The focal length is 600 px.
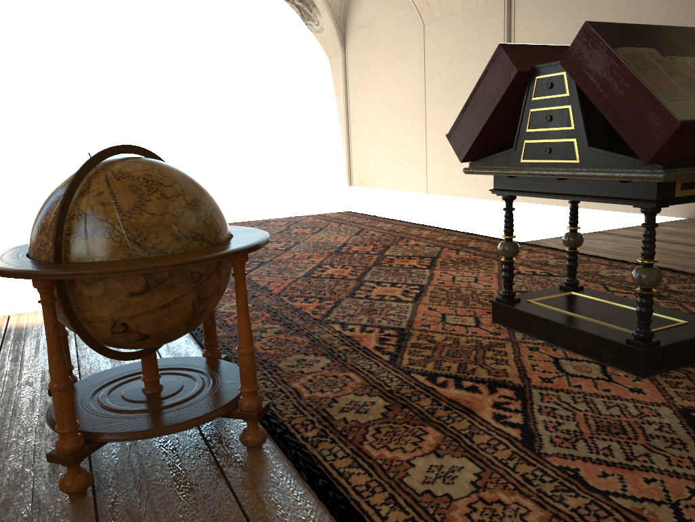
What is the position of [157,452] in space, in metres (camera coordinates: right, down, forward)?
(-0.91, 0.86, 2.88)

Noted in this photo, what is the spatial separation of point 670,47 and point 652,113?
2.15 feet

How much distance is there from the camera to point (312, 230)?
9958 millimetres

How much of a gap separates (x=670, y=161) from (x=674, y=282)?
115 inches

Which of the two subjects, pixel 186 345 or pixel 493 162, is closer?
pixel 493 162

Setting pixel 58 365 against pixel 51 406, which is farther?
pixel 51 406

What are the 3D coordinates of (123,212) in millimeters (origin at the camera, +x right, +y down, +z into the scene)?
(-916, -248, 2465)

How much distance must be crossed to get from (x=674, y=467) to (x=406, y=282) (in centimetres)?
365

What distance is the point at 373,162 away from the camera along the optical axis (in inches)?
730

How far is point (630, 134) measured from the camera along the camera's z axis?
3020 mm

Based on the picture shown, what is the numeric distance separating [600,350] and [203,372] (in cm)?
234

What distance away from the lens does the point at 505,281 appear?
4.44 metres

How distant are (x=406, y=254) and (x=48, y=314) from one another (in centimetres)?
541

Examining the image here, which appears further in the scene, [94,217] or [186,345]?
[186,345]

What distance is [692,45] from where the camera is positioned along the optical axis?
3.36m

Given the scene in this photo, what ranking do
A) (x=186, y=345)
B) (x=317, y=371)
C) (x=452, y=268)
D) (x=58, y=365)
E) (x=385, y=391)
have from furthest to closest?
(x=452, y=268)
(x=186, y=345)
(x=317, y=371)
(x=385, y=391)
(x=58, y=365)

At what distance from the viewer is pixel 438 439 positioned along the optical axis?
9.26ft

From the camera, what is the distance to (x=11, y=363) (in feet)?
13.9

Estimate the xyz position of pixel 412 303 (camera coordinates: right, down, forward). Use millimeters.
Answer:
(559, 262, 5190)

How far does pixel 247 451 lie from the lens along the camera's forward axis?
2.84 metres

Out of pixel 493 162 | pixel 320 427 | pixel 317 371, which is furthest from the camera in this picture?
pixel 493 162

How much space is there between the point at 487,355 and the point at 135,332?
223cm

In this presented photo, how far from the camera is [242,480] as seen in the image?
260cm
